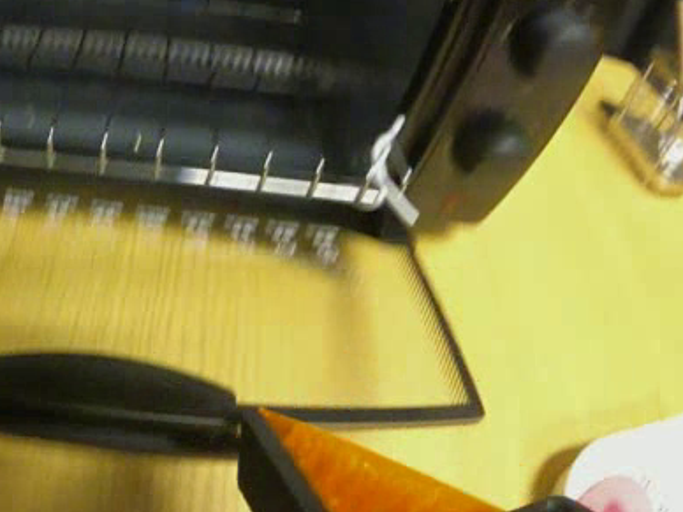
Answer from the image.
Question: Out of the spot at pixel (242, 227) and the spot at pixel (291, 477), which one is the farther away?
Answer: the spot at pixel (242, 227)

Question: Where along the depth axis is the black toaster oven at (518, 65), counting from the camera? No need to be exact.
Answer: 23 cm

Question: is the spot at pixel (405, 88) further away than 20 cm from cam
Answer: yep

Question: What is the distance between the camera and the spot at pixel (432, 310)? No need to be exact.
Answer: 30 cm

